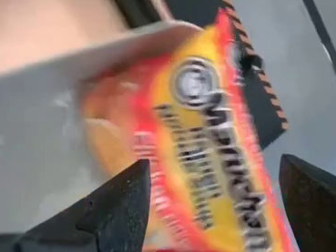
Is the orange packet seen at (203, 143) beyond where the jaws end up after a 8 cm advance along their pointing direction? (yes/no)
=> No
